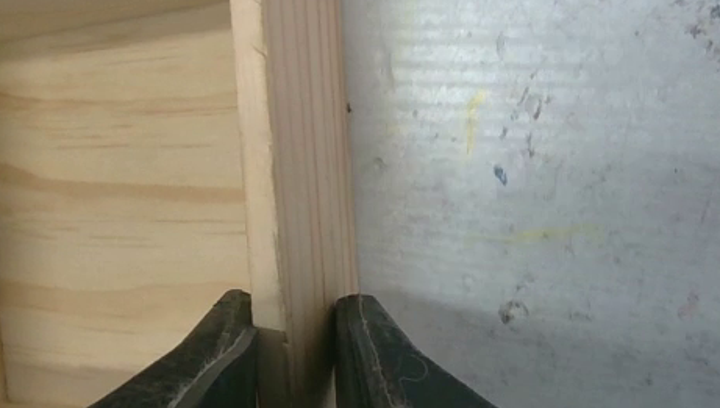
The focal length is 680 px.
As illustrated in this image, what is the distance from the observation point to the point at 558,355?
155 mm

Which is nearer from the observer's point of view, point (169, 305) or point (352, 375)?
point (352, 375)

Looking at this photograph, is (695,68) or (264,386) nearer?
(264,386)

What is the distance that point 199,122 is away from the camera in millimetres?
176

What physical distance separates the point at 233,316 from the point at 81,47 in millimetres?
104

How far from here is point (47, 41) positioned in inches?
7.33

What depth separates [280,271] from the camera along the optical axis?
0.124 m

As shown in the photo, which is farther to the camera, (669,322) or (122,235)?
(122,235)

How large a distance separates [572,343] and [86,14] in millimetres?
143

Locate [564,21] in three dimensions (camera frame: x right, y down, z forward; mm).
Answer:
(44, -40, 151)

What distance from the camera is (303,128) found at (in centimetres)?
14.1

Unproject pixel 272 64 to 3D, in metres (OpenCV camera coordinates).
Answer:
(-0.017, -0.026, 0.128)

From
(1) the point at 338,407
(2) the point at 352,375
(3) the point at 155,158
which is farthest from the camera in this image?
(3) the point at 155,158

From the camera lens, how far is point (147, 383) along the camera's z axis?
0.089m

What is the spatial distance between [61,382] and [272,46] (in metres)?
0.127

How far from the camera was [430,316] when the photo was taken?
0.534 ft

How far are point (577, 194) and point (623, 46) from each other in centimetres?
3.3

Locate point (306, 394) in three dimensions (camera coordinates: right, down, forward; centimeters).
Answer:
(-1.0, 3.7, 13.1)

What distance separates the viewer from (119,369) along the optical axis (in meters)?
0.187

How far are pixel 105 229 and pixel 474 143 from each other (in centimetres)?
10.3

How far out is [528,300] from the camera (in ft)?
0.513

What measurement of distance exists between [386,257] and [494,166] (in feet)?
0.109

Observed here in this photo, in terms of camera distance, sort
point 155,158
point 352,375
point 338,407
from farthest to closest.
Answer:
point 155,158 → point 338,407 → point 352,375
